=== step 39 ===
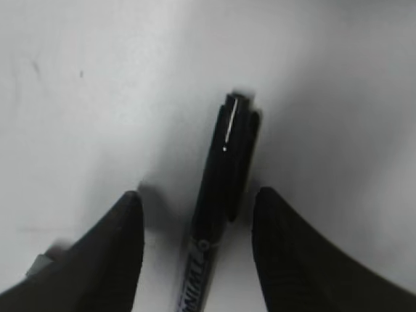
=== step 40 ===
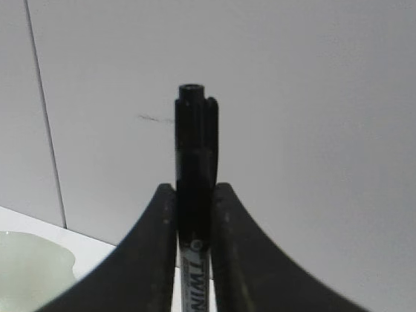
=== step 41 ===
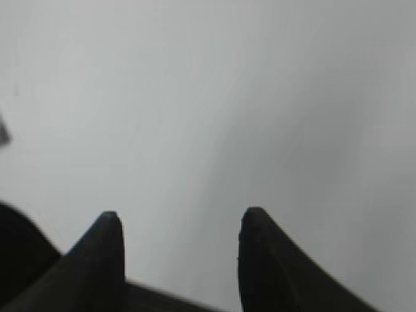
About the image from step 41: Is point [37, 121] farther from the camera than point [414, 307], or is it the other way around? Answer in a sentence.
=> Point [414, 307] is further.
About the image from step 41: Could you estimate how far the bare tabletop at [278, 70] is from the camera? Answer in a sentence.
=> The depth is 10.7 inches.
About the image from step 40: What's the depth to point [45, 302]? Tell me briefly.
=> Around 12.6 inches.
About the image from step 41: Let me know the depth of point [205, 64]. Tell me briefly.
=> 10.5 inches or so.
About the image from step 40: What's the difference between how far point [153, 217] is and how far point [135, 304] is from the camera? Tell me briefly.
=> Just about 1.4 inches.
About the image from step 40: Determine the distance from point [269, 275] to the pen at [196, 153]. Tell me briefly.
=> approx 2.0 inches
